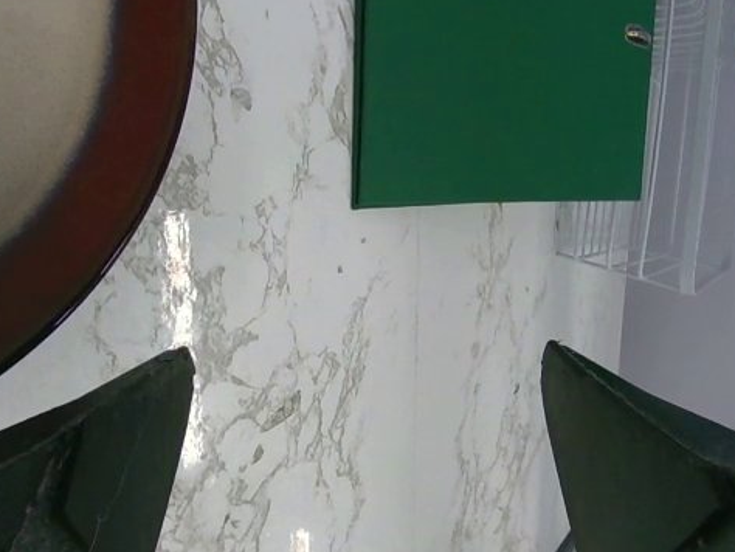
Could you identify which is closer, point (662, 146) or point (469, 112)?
point (469, 112)

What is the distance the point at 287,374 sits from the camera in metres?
0.270

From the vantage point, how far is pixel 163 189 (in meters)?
0.209

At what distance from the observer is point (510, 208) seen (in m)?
0.452

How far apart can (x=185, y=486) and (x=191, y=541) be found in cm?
2.4

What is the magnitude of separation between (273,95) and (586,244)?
1.488 ft

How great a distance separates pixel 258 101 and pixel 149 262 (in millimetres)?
78

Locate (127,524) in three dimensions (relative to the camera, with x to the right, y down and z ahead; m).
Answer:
(-0.044, 0.045, 0.110)

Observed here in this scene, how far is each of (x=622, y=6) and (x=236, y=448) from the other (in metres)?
0.383

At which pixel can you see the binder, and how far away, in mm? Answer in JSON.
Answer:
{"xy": [501, 64], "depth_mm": 347}

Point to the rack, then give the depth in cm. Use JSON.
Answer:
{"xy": [672, 188], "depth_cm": 74.8}

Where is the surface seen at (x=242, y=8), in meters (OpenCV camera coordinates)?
(-0.047, -0.101, 0.228)

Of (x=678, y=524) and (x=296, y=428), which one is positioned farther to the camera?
(x=296, y=428)

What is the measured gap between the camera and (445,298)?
15.09 inches

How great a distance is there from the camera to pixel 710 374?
2.622 feet

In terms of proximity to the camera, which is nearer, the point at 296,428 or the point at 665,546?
the point at 665,546

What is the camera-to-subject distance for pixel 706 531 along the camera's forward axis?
7.3 centimetres

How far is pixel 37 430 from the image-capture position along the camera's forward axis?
3.67 inches

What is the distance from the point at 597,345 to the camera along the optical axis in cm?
70.0
